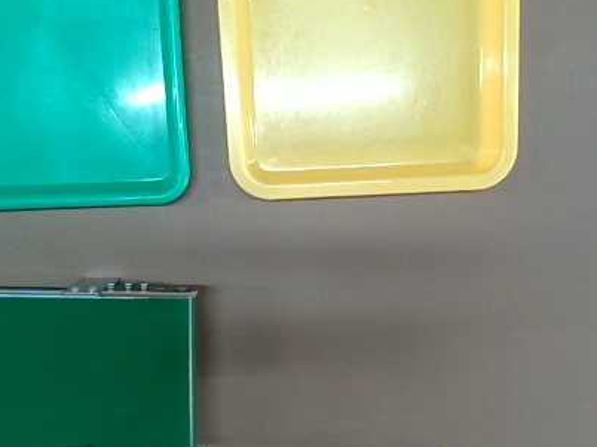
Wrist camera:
1. Need depth of point (141,187) from the camera.
about 0.541 m
2. Give me the depth of point (324,85).
about 0.544 m
3. i need the depth for point (115,348)
about 0.500 m
4. is point (128,278) further away than 1 m from cam
no
